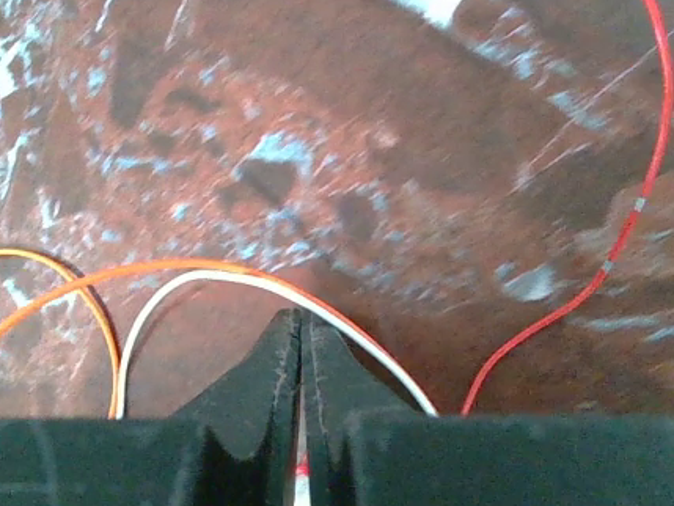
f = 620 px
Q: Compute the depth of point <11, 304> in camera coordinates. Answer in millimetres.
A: 194 millimetres
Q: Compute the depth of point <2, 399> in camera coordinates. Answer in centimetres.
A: 19.4 centimetres
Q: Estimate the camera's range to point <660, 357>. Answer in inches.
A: 5.0 inches
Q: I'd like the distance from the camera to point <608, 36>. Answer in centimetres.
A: 13.3 centimetres
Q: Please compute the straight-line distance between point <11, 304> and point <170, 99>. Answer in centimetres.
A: 8.6 centimetres
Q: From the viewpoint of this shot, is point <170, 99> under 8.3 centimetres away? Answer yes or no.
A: no
